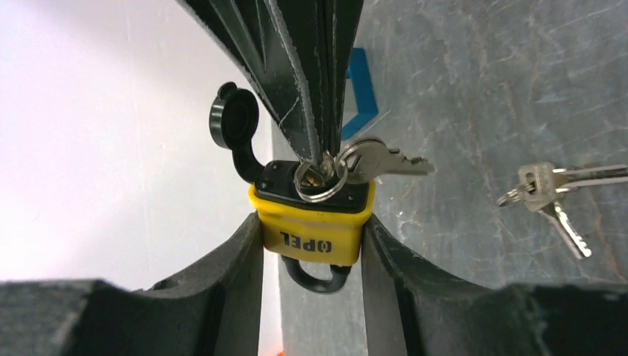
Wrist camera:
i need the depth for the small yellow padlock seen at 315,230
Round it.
Approx. 13 centimeters
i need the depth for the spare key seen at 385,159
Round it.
Approx. 12 centimeters
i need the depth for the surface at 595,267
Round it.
Approx. 13 centimeters
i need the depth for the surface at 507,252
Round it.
Approx. 17 centimeters
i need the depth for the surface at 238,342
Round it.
Approx. 9 centimeters
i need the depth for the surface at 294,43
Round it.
Approx. 9 centimeters
